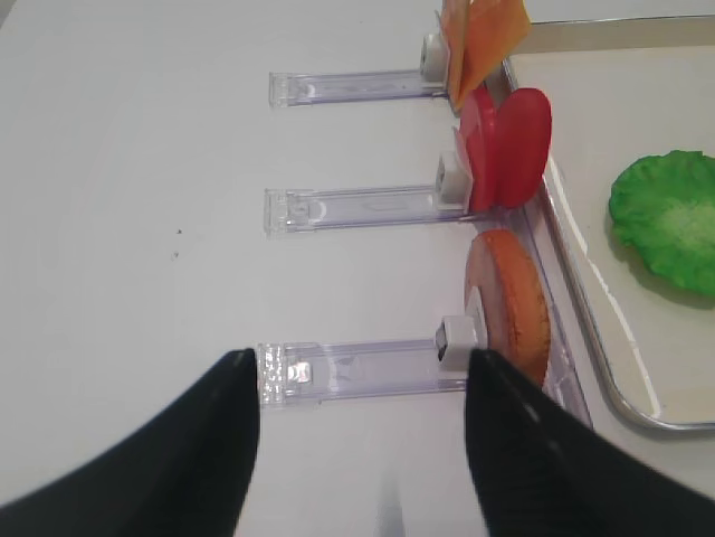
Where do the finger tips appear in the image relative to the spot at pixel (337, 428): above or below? above
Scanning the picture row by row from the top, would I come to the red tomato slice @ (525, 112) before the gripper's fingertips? yes
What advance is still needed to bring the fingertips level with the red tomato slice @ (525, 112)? about 22.6cm
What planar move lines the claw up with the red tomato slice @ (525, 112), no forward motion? 10.0cm to the right, 2.4cm up
